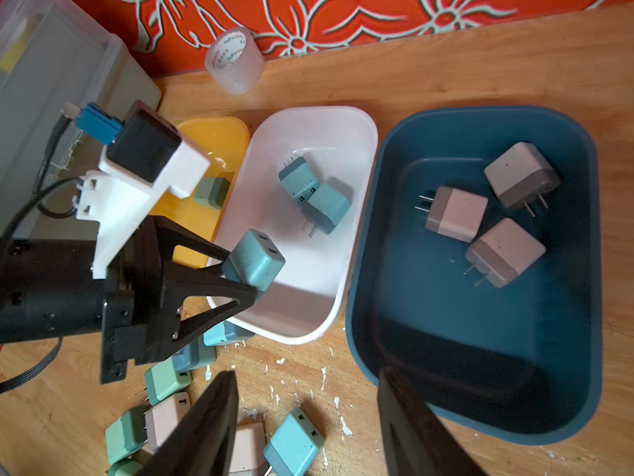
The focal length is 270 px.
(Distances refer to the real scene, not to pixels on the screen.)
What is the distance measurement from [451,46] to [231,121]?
0.315m

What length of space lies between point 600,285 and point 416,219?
14.9cm

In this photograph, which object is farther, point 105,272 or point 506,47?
point 506,47

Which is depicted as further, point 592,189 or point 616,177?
point 616,177

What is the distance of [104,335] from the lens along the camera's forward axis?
14.2 centimetres

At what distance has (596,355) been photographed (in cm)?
17.7

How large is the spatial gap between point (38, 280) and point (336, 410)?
26.2cm

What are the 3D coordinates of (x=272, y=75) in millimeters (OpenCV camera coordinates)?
(-80, -269, 467)

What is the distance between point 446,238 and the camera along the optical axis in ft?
0.945

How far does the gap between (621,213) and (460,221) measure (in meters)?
0.135

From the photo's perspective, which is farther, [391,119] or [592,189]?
[391,119]

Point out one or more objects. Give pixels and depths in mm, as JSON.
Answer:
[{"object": "tape roll", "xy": [234, 57], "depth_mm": 483}, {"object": "yellow tray", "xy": [219, 139], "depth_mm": 418}, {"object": "dark blue tray", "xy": [470, 330], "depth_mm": 257}]

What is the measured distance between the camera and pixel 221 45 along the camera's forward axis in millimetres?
476

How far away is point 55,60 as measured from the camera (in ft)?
1.263

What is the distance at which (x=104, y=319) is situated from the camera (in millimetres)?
139

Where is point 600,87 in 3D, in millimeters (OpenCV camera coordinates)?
(295, -146, 286)

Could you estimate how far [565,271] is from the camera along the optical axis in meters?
0.221

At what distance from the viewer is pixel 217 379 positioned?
8.6 centimetres
